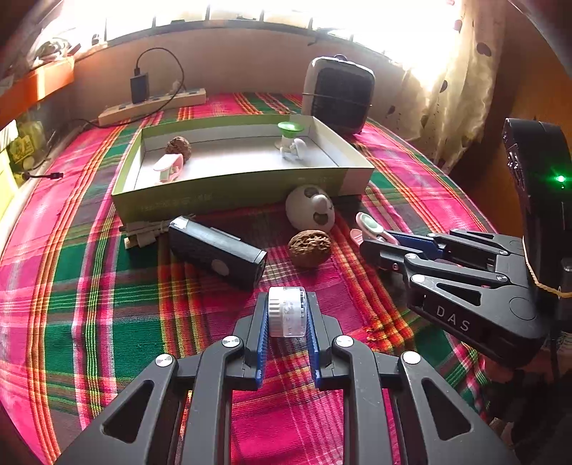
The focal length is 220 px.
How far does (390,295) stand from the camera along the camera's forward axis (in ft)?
0.504

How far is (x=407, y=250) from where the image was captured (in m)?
0.132

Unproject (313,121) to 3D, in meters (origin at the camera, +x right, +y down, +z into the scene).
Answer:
(0.040, -0.178, 0.285)

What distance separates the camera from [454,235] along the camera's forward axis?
13.9 centimetres

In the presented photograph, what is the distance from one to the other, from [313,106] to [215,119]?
167 mm

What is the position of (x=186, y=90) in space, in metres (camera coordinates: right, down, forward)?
(-0.232, -0.356, 0.386)

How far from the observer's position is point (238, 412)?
0.090 meters

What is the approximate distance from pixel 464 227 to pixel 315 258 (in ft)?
0.839

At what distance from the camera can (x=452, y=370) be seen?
4.44 inches

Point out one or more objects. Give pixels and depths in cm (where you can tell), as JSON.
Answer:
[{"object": "open green box", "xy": [232, 195], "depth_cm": 17.1}, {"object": "curtain", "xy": [461, 89]}, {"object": "green-topped white toy", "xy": [291, 141], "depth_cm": 26.2}]

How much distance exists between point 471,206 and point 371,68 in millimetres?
561

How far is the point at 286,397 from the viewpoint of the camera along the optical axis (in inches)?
3.89

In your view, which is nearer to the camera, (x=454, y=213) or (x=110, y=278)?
(x=110, y=278)

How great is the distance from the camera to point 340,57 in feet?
0.944

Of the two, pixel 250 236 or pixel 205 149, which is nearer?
pixel 250 236

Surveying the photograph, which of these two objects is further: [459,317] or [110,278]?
[110,278]

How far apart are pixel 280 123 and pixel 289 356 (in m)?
0.261

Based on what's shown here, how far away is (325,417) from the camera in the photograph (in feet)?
0.304
